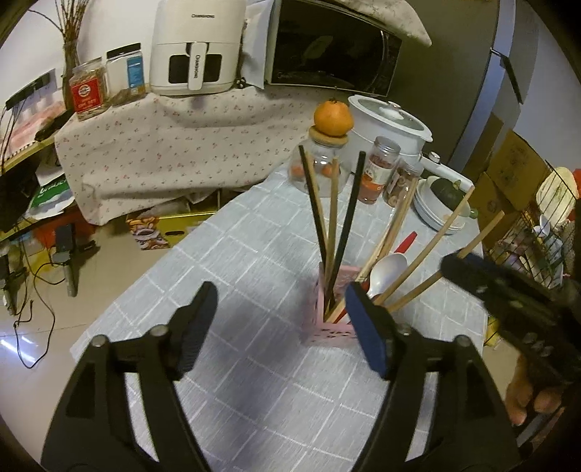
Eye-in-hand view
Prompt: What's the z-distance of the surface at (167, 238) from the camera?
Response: Around 23.6 inches.

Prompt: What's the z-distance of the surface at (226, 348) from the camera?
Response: Around 9.9 inches.

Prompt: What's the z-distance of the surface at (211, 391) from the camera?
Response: Around 8.3 inches.

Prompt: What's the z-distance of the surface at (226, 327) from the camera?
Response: Around 10.7 inches.

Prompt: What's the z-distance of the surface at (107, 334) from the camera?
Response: Around 8.7 inches.

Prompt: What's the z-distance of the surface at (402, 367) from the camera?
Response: Around 2.1 inches.

